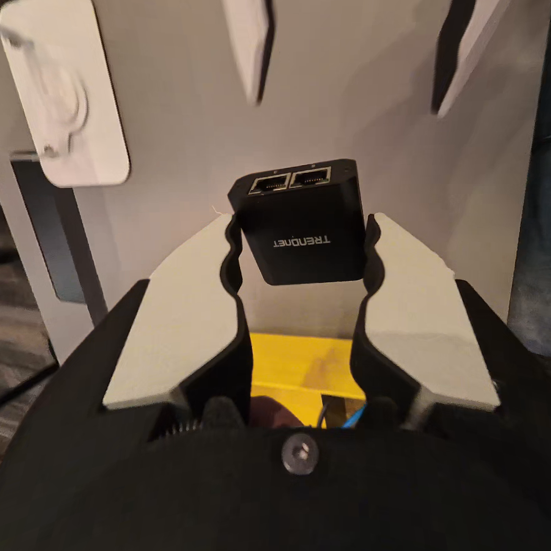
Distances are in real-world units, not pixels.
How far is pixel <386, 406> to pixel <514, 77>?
Roughly 11.9 inches.
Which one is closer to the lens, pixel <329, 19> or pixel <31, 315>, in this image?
Pixel <329, 19>.
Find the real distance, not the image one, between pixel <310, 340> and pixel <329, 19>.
Roughly 13.6 inches.
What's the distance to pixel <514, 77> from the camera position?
Roughly 8.6 inches.
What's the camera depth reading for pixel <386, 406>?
Roughly 2.4 inches.
